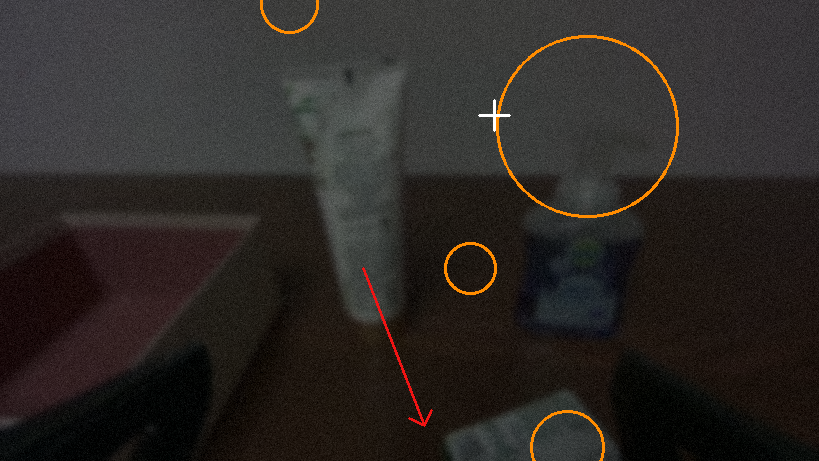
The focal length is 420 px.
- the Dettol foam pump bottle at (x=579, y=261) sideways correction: Right by 119 millimeters
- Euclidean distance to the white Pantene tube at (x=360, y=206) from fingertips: 187 millimeters
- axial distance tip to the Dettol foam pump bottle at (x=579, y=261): 181 millimeters
